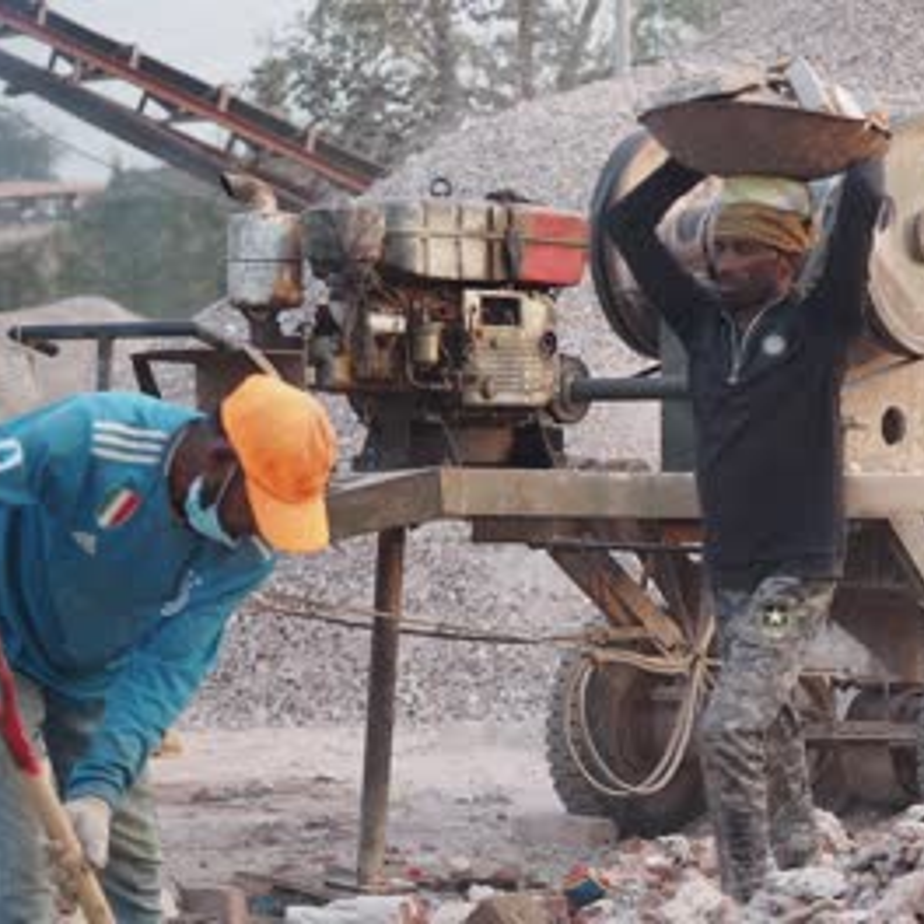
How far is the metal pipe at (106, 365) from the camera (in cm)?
907.0
